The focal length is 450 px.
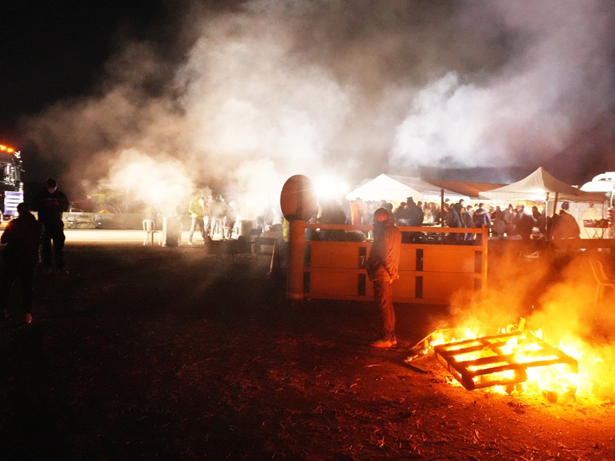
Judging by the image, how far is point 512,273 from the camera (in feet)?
30.5

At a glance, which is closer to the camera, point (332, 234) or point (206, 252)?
point (332, 234)

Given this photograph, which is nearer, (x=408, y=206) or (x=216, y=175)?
(x=408, y=206)

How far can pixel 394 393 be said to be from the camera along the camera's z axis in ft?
12.5

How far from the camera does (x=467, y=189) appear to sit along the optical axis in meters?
21.5

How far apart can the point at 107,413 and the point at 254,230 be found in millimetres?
10815

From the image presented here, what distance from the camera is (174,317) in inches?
239

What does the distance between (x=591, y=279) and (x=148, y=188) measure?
21.9 meters

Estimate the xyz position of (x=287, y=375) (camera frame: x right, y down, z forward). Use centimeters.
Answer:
(-18, 132, 416)

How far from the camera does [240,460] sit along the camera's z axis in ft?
8.88

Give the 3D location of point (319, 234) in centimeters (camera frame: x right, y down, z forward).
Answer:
(22, 8, 792)

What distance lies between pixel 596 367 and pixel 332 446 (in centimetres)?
271

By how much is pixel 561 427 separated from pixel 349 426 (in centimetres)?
155

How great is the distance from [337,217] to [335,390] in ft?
19.2

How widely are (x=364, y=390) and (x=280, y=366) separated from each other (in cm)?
92

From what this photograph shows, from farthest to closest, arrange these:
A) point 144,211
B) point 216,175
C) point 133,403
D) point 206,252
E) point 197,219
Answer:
point 144,211
point 216,175
point 197,219
point 206,252
point 133,403

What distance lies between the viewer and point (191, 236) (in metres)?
16.1

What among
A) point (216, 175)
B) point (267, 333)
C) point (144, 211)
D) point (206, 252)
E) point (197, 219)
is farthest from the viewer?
point (144, 211)

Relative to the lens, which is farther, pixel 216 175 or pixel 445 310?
pixel 216 175

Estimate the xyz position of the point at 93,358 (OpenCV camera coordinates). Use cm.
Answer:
(-203, 122, 437)

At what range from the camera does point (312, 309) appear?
6961 mm

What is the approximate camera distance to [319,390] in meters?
3.81

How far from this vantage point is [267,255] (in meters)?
14.1
